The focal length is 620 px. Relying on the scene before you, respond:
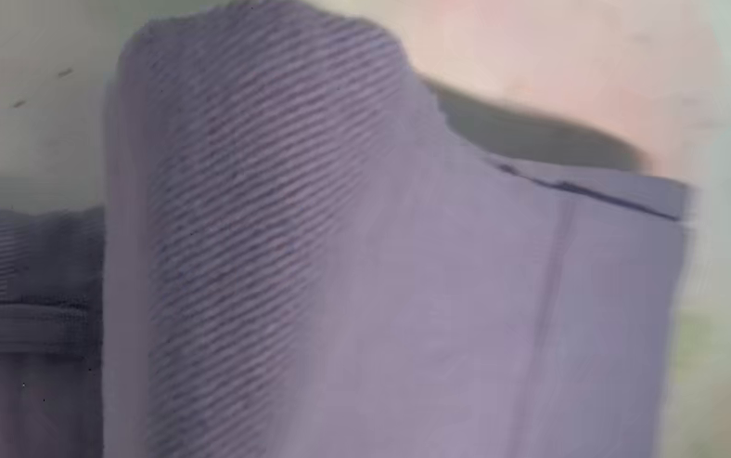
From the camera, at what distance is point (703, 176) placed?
403 mm

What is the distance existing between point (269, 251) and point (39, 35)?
130 millimetres

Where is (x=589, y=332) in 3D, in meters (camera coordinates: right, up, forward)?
(0.083, -0.040, 0.290)

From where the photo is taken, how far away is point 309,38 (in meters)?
0.105

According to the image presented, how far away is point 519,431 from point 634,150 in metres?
0.163

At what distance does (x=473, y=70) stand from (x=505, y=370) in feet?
0.383

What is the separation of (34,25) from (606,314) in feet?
0.805

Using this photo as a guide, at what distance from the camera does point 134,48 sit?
4.03 inches

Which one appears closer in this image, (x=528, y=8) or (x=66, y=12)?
(x=66, y=12)

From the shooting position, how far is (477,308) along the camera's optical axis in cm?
24.4

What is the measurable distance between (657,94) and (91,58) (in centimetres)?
28.7

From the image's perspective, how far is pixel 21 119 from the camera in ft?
0.562

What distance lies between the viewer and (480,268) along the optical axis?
0.807 feet

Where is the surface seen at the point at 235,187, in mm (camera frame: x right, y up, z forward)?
(-20, 6, 95)

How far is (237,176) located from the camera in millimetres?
95

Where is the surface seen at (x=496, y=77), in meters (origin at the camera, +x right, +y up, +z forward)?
(0.049, 0.058, 0.301)

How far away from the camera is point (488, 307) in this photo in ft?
0.814

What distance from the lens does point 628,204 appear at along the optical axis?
309 mm
